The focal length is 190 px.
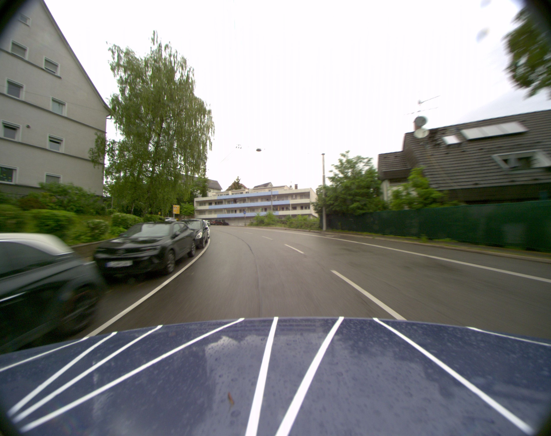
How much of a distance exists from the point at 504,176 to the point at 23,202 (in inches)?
1068

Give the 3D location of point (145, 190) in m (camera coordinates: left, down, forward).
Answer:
(10.57, -2.43, 15.67)

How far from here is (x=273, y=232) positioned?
71.8 ft

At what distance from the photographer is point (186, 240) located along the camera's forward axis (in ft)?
24.0

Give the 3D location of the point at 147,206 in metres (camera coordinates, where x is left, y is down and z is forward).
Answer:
(11.41, -1.18, 17.09)

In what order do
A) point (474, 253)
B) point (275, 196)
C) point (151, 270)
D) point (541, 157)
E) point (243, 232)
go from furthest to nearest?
point (275, 196)
point (243, 232)
point (541, 157)
point (474, 253)
point (151, 270)

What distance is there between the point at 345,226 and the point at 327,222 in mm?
2863

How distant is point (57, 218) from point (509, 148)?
23.1 metres

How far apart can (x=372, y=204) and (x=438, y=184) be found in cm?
484

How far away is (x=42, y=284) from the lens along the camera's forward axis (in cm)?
236

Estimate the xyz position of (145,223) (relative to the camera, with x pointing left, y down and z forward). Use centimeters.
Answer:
(962, 25, 1422)

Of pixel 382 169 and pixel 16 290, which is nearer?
pixel 16 290

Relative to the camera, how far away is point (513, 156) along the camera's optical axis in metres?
11.0

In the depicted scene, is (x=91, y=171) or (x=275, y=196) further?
(x=275, y=196)

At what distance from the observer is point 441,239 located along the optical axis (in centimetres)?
1022

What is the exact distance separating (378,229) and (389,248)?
5.53 meters

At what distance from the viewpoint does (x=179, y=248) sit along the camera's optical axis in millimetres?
6466

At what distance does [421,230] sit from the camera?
11.4m

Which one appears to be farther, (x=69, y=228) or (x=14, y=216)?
(x=69, y=228)

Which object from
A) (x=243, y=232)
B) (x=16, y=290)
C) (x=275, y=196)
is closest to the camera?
(x=16, y=290)

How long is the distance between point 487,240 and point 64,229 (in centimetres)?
1640

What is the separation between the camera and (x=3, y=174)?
12.7 meters

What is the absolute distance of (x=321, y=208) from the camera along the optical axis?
21.3m
